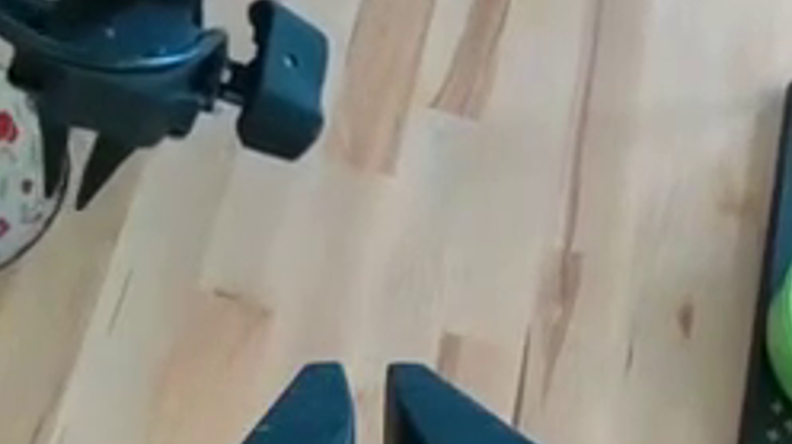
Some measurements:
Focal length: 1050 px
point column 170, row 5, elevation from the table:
16.3 centimetres
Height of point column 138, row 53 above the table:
17.1 centimetres
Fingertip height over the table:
40.8 centimetres
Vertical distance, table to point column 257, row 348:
0.0 centimetres
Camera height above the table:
51.5 centimetres
